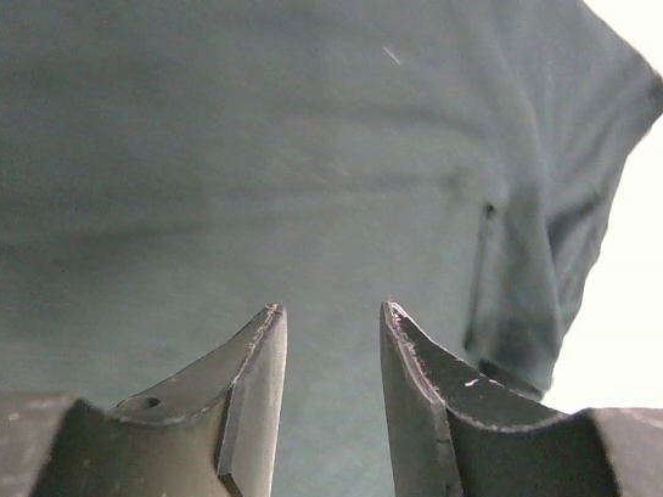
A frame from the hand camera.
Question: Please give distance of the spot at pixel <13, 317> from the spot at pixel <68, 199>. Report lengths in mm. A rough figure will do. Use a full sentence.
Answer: The vector from the spot at pixel <13, 317> to the spot at pixel <68, 199> has a length of 38 millimetres.

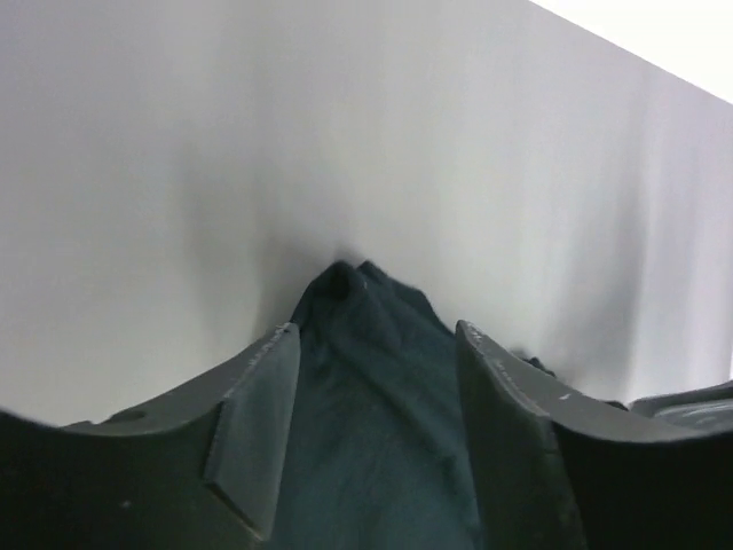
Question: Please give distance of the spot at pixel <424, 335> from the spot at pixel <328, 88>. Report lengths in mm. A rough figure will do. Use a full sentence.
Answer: The vector from the spot at pixel <424, 335> to the spot at pixel <328, 88> has a length of 128 millimetres.

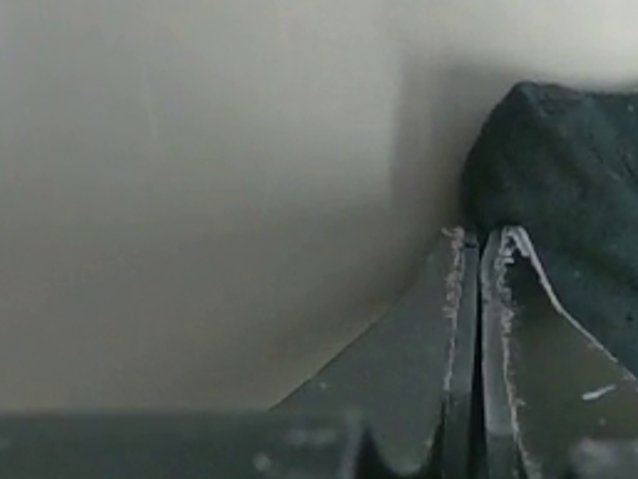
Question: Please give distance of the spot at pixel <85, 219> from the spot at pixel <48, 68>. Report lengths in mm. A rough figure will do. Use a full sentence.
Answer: The vector from the spot at pixel <85, 219> to the spot at pixel <48, 68> has a length of 19 millimetres.

